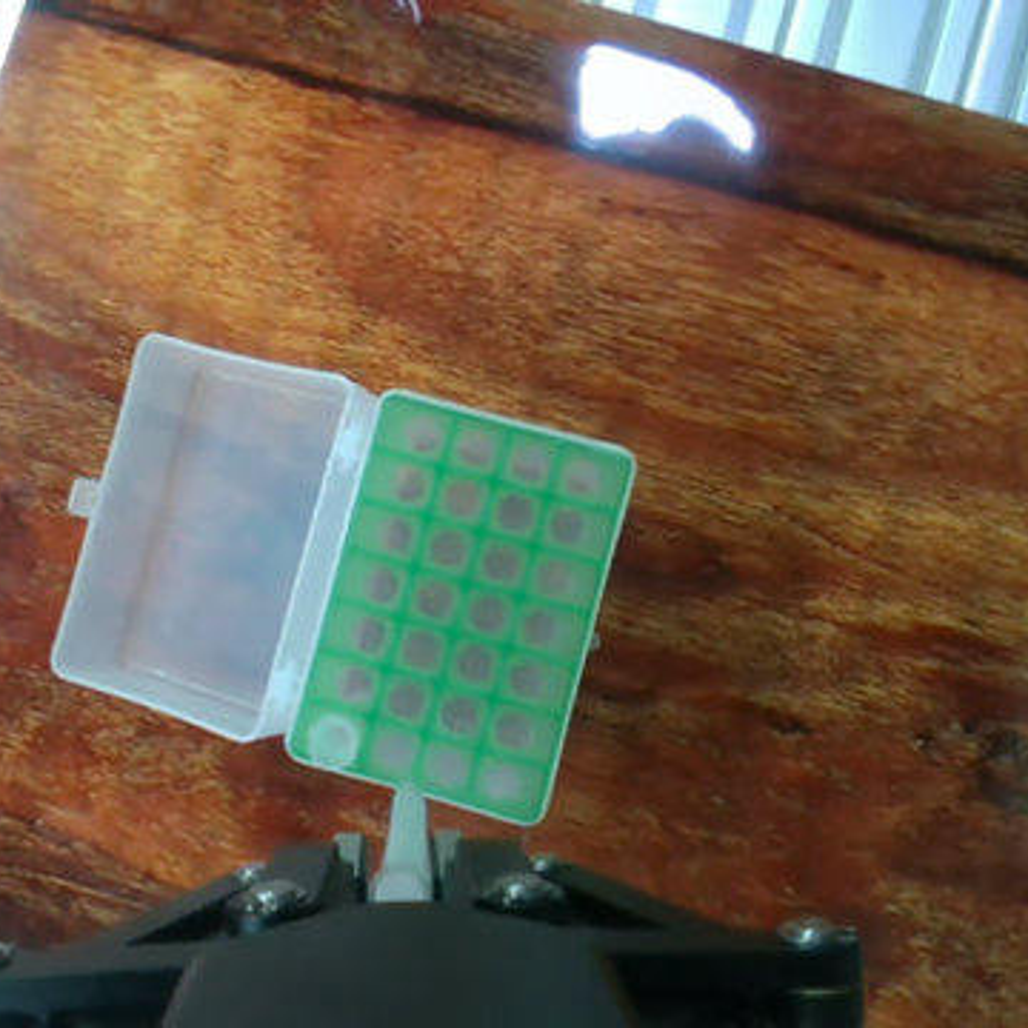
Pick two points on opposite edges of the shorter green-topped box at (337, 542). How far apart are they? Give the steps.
Real span ≈ 11.1 cm
Edge pixels: (288, 733), (374, 402)
Span in the image = √((374 − 288)² + (733 − 402)²) = 342 px
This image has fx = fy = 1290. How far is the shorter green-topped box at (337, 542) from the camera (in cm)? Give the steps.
Depth = focal length × real span / span in the image = 1290 × 11.1 / 342 = 41.9 cm
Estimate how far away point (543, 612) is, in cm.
41.1
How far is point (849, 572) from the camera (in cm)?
54.3
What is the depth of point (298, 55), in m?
0.554
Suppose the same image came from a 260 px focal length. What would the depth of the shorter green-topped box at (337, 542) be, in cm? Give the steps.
Depth = focal length × real span / span in the image = 260 × 11.1 / 342 = 8.4 cm
